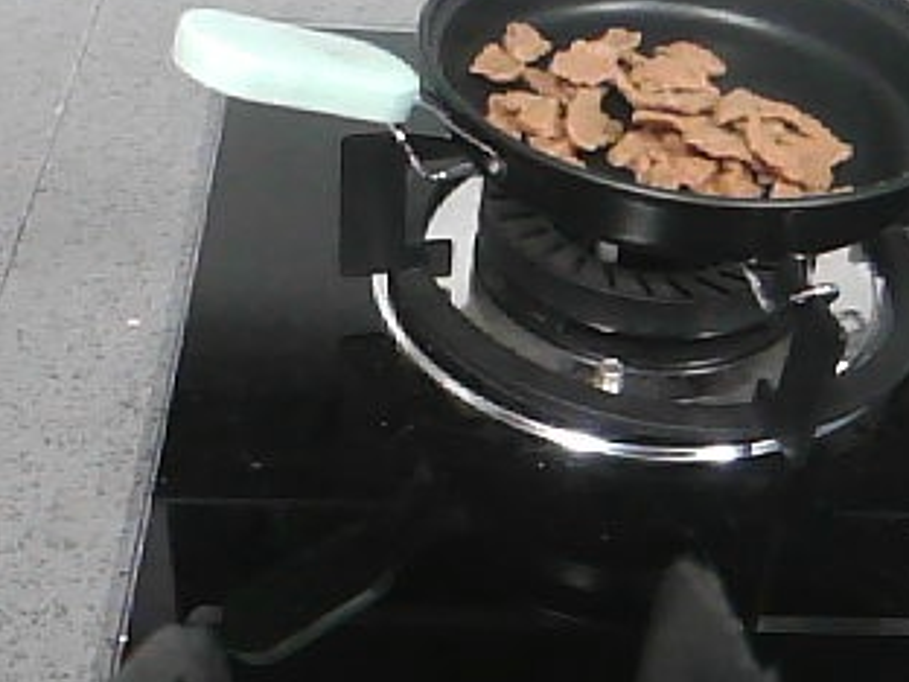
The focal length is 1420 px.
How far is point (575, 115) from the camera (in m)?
0.420
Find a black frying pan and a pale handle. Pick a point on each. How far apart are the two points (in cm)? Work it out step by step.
Black frying pan: pixel (820, 36), depth ≈ 46.3 cm
Pale handle: pixel (243, 56), depth ≈ 34.1 cm
Gap in the image plane ≈ 17.2 cm
Depth gap = 46.3 - 34.1 = 12.2 cm
Distance = sqrt(gap in the image plane^2 + depth gap^2) = sqrt(17.2^2 + 12.2^2) = 21.1 cm
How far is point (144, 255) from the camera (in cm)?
48.3
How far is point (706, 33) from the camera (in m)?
0.474
